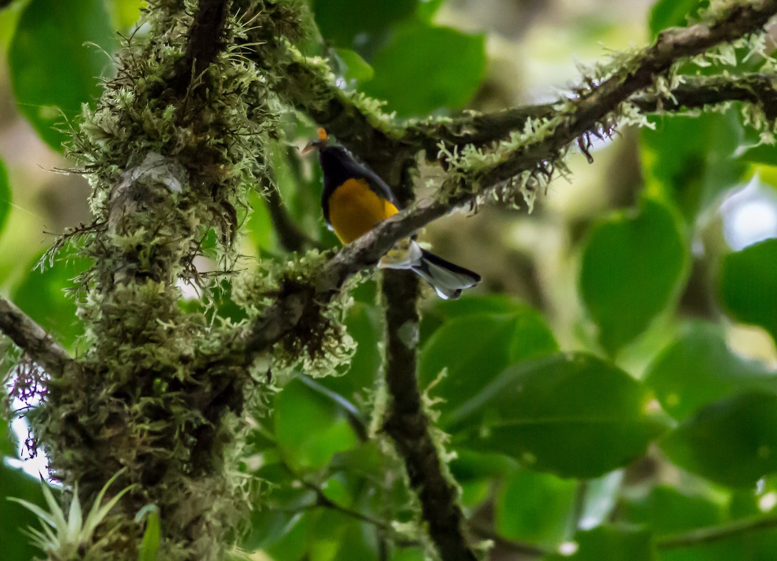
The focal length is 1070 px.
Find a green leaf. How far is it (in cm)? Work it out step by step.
Location: (559, 416)
Opposite edges: (450, 414), (662, 423)
Size in the image = sqrt((662 - 450)**2 + (423 - 414)**2) = 212 px
Actual size ~ 12.3 cm
Depth = focal length * actual size / size in the image = 1070 * 12.3 / 212 = 62.1 cm
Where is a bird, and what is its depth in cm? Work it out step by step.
Location: (373, 206)
Opposite edges: (305, 146), (458, 297)
Size in the image = sqrt((458 - 305)**2 + (297 - 146)**2) = 215 px
Actual size ~ 12.9 cm
Depth = focal length * actual size / size in the image = 1070 * 12.9 / 215 = 64.2 cm
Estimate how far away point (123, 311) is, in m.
0.443
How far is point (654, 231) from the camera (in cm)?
68.0
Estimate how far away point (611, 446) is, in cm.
61.7
